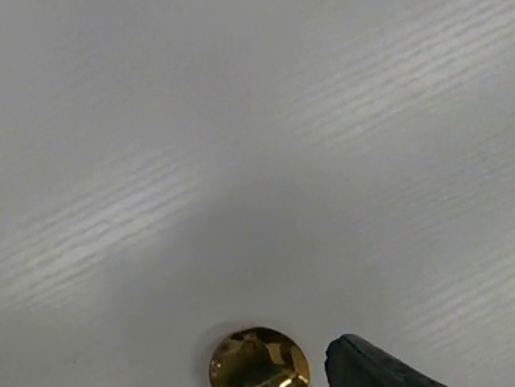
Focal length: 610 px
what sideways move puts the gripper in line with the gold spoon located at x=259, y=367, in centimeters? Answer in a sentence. The TCP must translate sideways to align with the gold spoon located at x=259, y=367, by 3.8 centimeters right.
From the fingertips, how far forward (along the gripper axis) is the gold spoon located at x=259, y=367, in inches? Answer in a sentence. Along the tool axis, the gold spoon located at x=259, y=367 sits beyond the tool tip by 1.8 inches.
